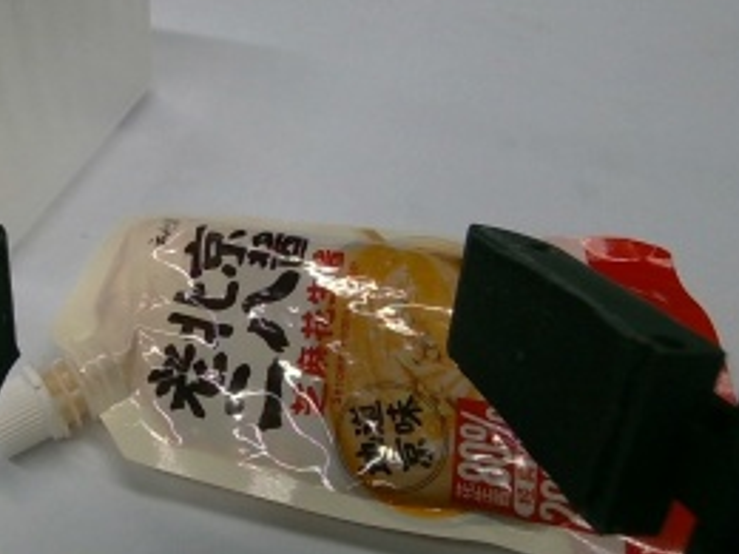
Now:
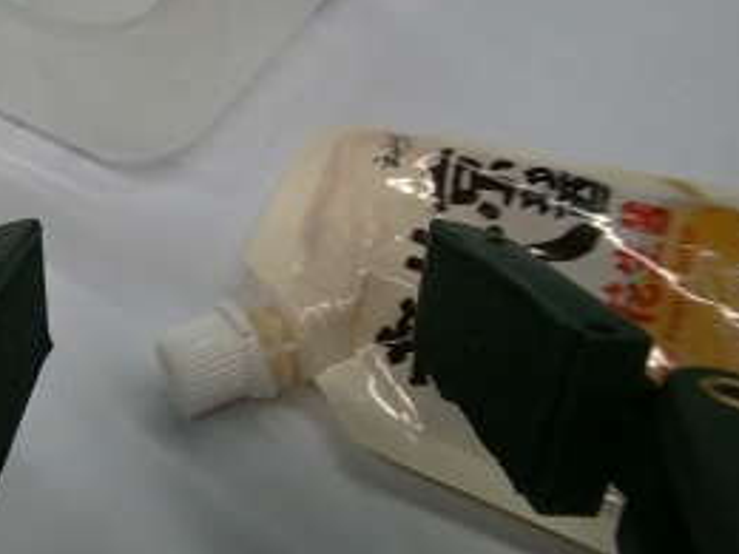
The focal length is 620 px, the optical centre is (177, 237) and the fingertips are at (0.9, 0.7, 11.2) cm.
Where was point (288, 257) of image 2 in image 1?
[82, 325]
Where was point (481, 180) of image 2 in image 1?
[223, 248]
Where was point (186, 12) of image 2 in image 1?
out of view
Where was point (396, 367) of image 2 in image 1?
[161, 398]
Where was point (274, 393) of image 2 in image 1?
[69, 432]
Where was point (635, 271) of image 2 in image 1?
[319, 301]
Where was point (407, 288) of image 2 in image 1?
[170, 336]
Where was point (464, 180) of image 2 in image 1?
[212, 249]
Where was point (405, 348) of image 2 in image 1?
[170, 382]
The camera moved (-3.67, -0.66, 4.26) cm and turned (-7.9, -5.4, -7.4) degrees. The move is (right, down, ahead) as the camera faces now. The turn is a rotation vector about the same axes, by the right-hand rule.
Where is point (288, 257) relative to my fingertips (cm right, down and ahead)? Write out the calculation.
In image 1: (82, 325)
Lens distortion: small
With the camera's turn undone = (82, 325) rotated by (7.9, 5.4, 7.4) degrees = (137, 230)
Parallax in x = 137 − 288 = -151 px
Pixels from centre = 137 − 177 = -40 px
Depth = (focal length × move right − pixels from centre × move ahead) / parallax = (620 × (-3.67) − (-40) × 4.26) / (-151) = (-2275.4 − (-170.4)) / (-151) = -2105 / (-151) = 13.9 cm
Right of the camera = (x − centre x) × depth / focal length = (288 − 177) × 13.9 / 620 = 2.5 cm
Down from the camera = (y − centre y) × depth / focal length = (257 − 237) × 13.9 / 620 = 0.4 cm
From the fingertips = (right, down, depth) − fingertips = (2.5, 0.4, 13.9) − (0.9, 0.7, 11.2) = (1.6, -0.3, 2.7) cm
Is that point where the fingertips would close? no
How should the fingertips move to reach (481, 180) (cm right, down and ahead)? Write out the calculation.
In image 1: (223, 248)
Lens distortion: small
With the camera's turn undone = (223, 248) rotated by (7.9, 5.4, 7.4) degrees = (287, 172)
Parallax in x = 287 − 481 = -194 px
Pixels from centre = 287 − 177 = 110 px
Depth = (focal length × move right − pixels from centre × move ahead) / parallax = (620 × (-3.67) − 110 × 4.26) / (-194) = (-2275.4 − 468.6) / (-194) = -2744 / (-194) = 14.1 cm
Right of the camera = (x − centre x) × depth / focal length = (481 − 177) × 14.1 / 620 = 6.9 cm
Down from the camera = (y − centre y) × depth / focal length = (180 − 237) × 14.1 / 620 = -1.3 cm
From the fingertips = (right, down, depth) − fingertips = (6.9, -1.3, 14.1) − (0.9, 0.7, 11.2) = (6.0, -2.0, 2.9) cm
Is that point where the fingertips would close? no
